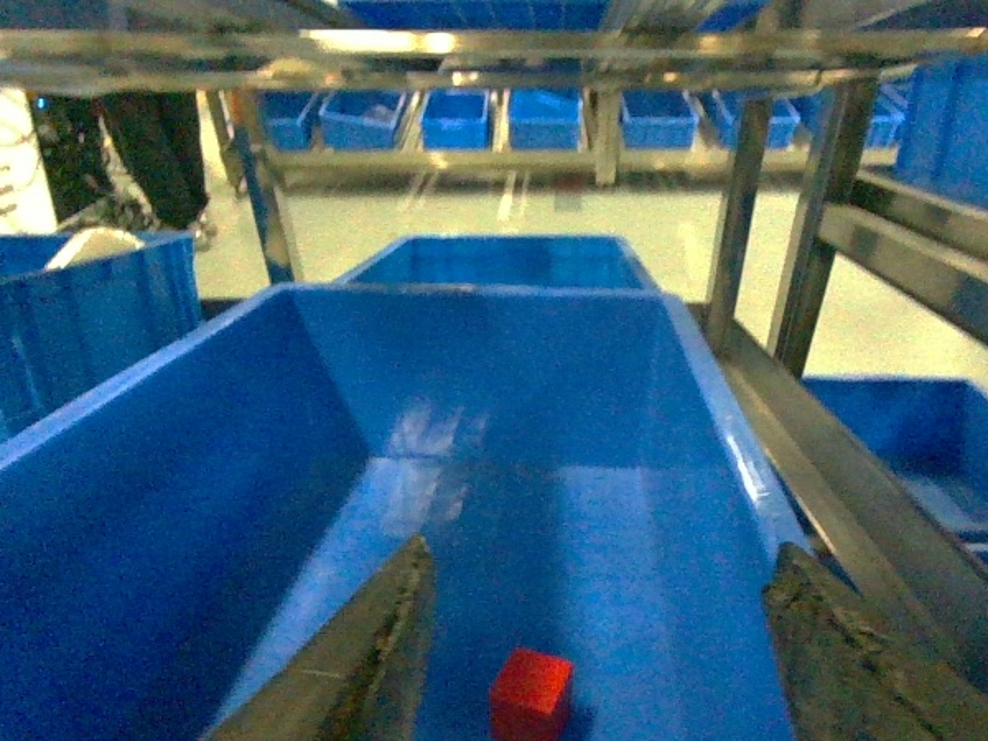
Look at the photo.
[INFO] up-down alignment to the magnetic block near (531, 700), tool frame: Down 22.1 centimeters.
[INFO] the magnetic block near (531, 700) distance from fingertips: 26.0 centimeters.
